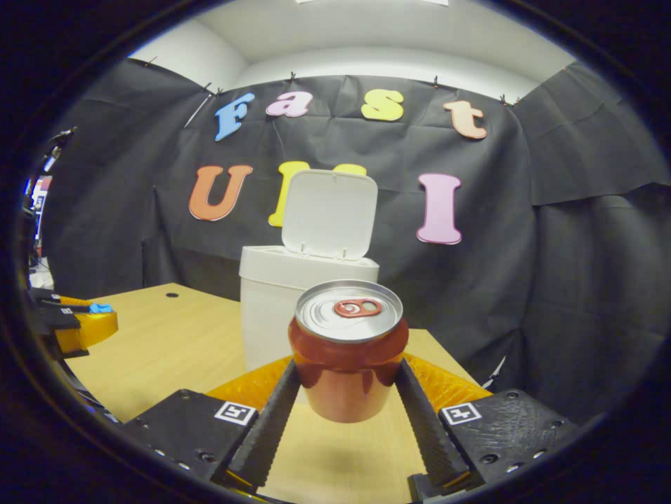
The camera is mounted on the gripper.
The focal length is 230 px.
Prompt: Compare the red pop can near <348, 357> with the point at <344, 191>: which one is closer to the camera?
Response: The red pop can near <348, 357>

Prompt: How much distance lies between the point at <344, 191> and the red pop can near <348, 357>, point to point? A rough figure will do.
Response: Approx. 42 cm

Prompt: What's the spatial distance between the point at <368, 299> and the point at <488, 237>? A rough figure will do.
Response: Approx. 81 cm

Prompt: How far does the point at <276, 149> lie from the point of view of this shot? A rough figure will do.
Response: Approx. 87 cm

